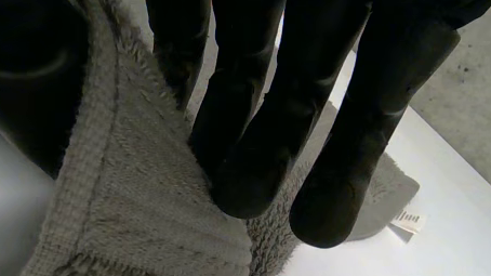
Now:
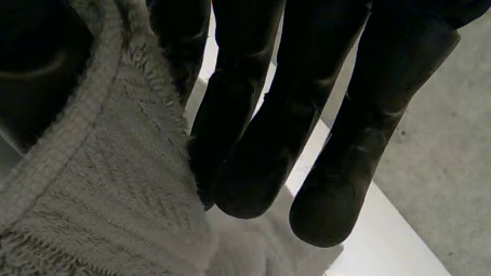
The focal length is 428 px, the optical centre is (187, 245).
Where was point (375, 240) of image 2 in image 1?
[446, 184]
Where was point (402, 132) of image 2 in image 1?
[465, 70]
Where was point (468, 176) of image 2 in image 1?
out of view
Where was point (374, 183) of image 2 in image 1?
[434, 130]
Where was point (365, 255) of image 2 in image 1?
[439, 197]
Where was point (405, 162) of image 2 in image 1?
[469, 103]
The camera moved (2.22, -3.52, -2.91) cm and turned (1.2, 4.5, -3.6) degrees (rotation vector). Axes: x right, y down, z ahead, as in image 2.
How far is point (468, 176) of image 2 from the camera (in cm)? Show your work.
Same point in image 1: out of view, so can't triangulate
Depth by eye ≈ 60.2 cm
